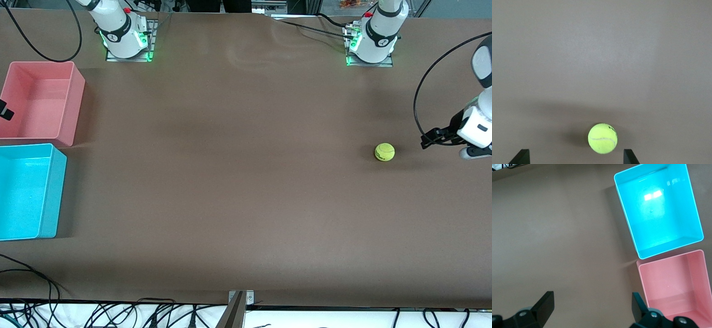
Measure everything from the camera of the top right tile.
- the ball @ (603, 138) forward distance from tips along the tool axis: 17.2 cm.
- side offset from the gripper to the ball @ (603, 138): Right: 4.5 cm.
